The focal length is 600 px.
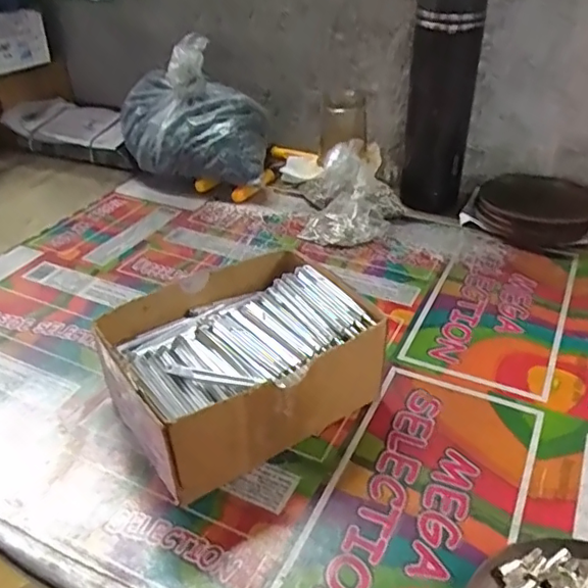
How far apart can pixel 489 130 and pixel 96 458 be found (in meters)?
0.515

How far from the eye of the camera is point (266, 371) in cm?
36.7

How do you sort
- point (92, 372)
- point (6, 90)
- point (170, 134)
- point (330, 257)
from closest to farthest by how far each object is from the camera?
point (92, 372), point (330, 257), point (170, 134), point (6, 90)

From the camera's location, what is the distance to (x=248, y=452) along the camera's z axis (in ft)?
1.176

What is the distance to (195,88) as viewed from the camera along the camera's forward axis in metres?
0.663

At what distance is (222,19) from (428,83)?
297mm

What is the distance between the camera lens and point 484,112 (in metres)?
0.641

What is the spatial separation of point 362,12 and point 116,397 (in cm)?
51.8

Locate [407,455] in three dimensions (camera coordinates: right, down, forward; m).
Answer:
(0.072, 0.103, 0.378)

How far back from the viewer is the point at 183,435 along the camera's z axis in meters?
0.317

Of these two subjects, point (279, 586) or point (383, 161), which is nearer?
point (279, 586)

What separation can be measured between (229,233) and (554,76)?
1.203 feet

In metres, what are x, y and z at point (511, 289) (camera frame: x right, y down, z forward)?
(0.193, -0.004, 0.528)

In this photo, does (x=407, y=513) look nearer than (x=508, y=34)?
Yes

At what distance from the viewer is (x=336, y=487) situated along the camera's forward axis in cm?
36.0

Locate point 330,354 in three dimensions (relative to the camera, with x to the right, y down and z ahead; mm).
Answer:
(21, 36, 353)

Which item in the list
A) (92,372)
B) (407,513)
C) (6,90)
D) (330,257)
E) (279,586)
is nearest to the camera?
(279,586)

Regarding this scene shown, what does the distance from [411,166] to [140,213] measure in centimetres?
29.4

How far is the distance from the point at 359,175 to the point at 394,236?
0.071 m

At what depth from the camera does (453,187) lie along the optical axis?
0.651m

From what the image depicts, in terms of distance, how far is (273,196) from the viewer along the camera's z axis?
68.2 cm

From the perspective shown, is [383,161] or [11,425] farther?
[383,161]

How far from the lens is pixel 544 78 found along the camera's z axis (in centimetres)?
60.7
